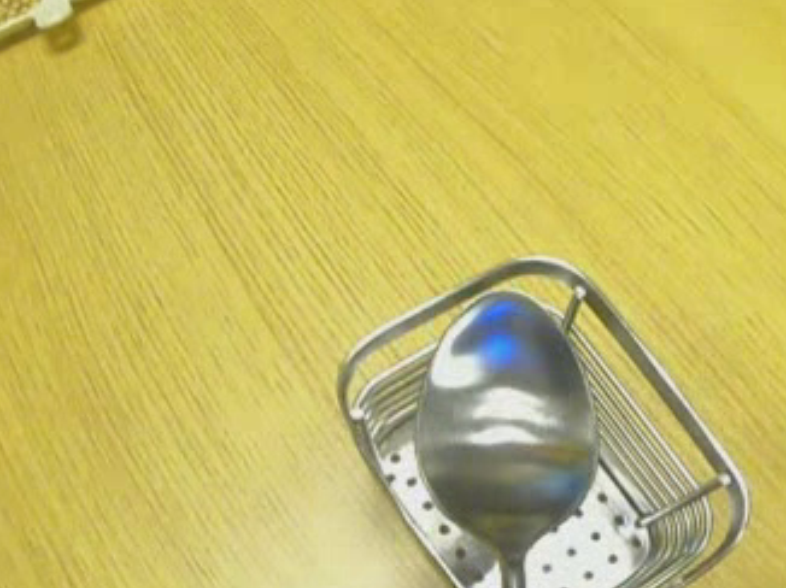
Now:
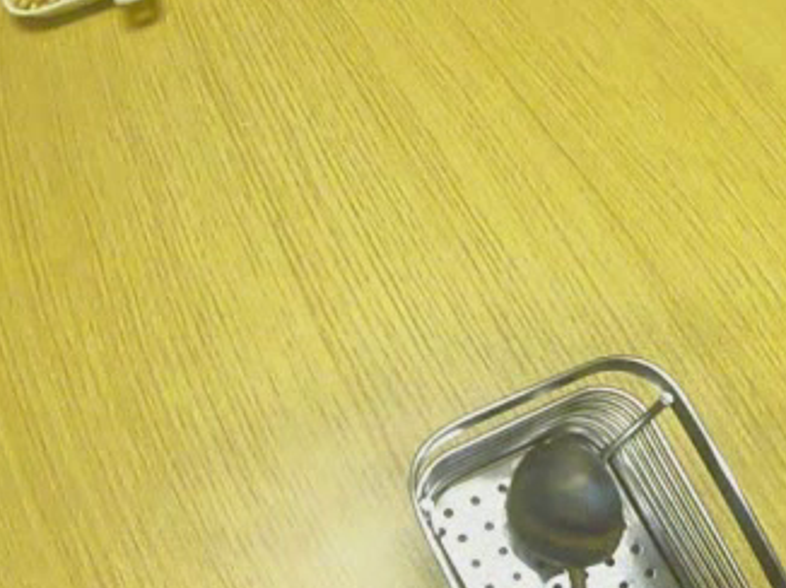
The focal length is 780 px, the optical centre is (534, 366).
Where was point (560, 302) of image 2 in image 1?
[485, 253]
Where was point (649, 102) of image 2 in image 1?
[551, 67]
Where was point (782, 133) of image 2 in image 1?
[683, 84]
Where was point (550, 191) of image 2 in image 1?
[464, 155]
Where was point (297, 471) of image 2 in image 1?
[248, 439]
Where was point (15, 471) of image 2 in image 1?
out of view
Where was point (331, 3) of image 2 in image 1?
[240, 8]
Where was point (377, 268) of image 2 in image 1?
[305, 241]
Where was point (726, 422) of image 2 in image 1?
[663, 353]
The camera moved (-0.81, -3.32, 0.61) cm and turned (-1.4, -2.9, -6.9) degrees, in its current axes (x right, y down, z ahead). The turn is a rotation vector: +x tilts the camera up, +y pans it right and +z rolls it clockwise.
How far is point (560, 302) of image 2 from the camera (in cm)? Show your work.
Same point in image 1: (485, 253)
Lens distortion: too large to triangulate
Depth ≈ 32.6 cm
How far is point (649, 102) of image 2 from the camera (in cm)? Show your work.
Same point in image 1: (551, 67)
Lens distortion: too large to triangulate
Depth ≈ 37.1 cm
